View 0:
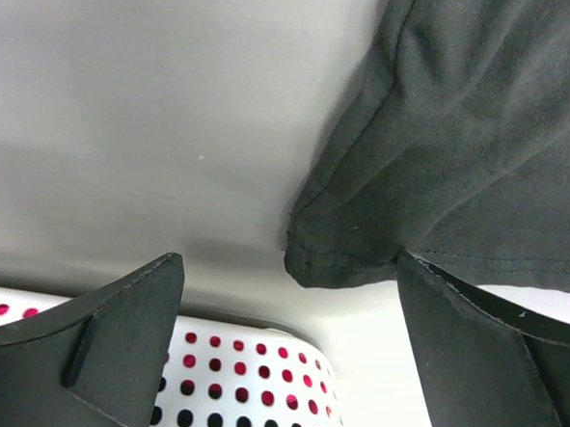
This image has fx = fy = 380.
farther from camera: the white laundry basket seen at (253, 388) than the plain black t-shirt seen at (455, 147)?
Yes
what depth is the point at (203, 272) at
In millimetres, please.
167
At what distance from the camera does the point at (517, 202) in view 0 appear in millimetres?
137
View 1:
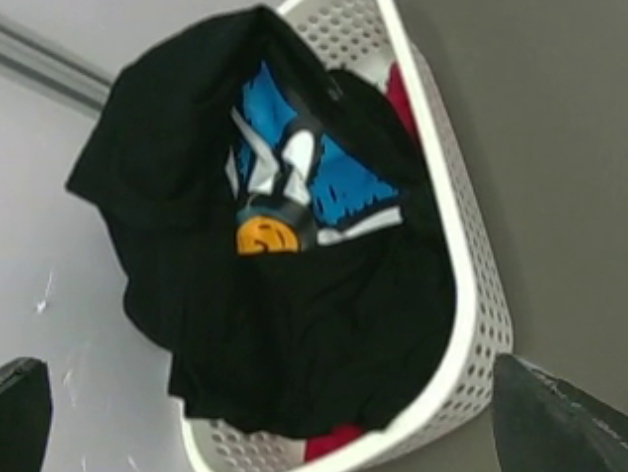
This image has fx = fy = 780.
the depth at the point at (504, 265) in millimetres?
489
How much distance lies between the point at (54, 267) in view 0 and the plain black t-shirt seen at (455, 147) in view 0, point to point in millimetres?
168
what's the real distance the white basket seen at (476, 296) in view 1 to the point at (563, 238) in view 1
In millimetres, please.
101
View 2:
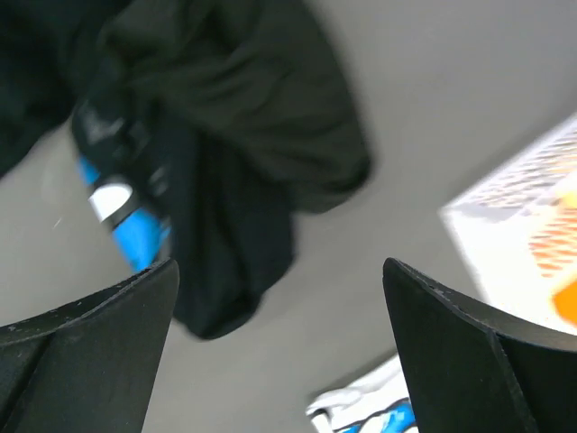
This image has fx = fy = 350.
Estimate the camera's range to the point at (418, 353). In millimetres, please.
112
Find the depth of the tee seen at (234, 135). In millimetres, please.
254
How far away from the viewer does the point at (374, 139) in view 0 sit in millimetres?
110
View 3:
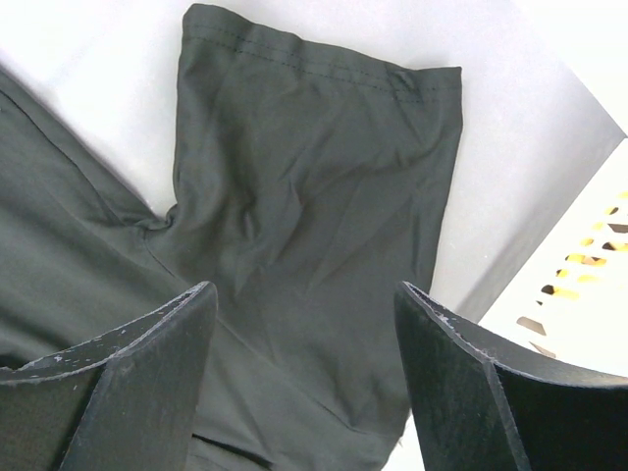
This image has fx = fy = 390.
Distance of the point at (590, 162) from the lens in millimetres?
251
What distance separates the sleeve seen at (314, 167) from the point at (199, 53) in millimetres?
81
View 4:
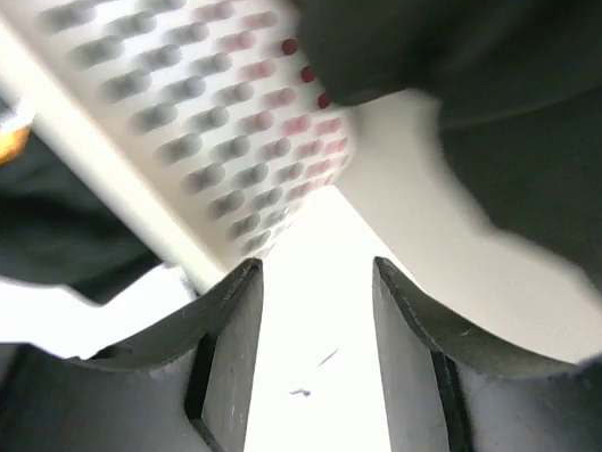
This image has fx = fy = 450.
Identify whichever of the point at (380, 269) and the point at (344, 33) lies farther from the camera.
point at (380, 269)
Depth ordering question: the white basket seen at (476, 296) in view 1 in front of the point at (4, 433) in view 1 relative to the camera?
No
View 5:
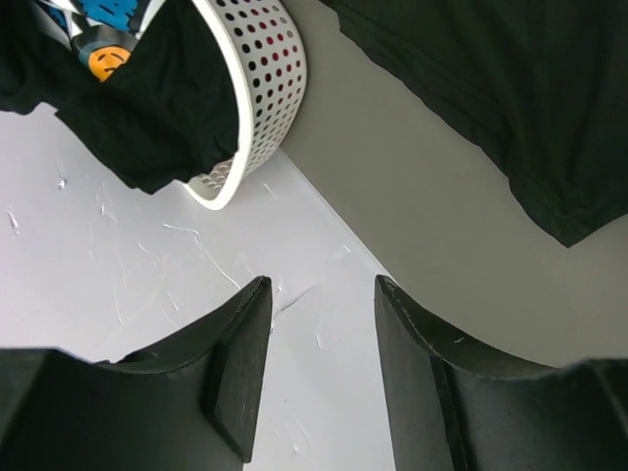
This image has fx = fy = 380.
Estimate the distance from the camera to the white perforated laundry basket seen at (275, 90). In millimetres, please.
294
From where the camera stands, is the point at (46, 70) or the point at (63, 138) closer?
point at (46, 70)
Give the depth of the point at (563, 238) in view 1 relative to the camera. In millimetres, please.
468
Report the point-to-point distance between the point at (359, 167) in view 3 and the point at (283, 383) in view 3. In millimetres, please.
133
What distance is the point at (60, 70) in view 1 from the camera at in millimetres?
606
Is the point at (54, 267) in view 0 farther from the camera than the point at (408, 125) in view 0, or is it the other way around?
point at (54, 267) in view 0
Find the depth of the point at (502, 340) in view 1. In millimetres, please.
442
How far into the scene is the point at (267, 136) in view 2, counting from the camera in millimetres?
259
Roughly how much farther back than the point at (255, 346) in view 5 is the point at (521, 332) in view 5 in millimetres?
182
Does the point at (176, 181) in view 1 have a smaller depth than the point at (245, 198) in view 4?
No
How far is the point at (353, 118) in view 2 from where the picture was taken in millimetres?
280
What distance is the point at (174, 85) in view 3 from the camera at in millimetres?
199
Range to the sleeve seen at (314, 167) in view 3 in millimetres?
214
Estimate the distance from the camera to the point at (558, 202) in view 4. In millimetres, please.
109
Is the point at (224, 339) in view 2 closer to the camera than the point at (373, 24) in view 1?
Yes
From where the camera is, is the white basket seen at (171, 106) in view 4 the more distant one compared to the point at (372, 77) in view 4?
Yes
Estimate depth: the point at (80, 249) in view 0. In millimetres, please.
156
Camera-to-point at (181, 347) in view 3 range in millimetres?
107
